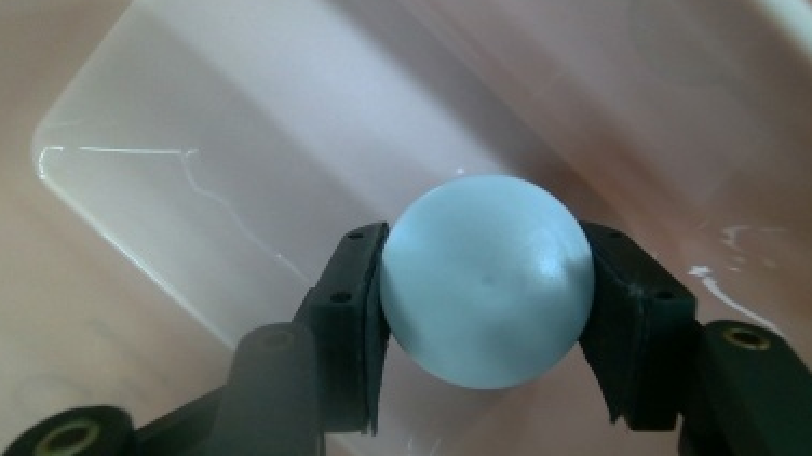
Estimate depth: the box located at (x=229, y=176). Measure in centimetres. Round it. 18
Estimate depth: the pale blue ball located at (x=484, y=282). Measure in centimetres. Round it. 8
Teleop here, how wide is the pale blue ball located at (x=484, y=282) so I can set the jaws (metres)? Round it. 0.04
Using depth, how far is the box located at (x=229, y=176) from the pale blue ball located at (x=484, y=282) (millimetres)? 130
